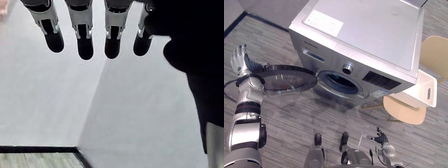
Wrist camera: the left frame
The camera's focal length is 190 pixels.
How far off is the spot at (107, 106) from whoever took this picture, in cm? Roughly 137 cm.
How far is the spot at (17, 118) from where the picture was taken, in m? Roughly 1.15 m.
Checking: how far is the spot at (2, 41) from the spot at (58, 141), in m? Roughly 0.73 m.
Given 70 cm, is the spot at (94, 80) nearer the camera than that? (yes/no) No.
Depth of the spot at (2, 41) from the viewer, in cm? Roughly 100 cm.
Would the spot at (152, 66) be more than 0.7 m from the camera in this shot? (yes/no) Yes.
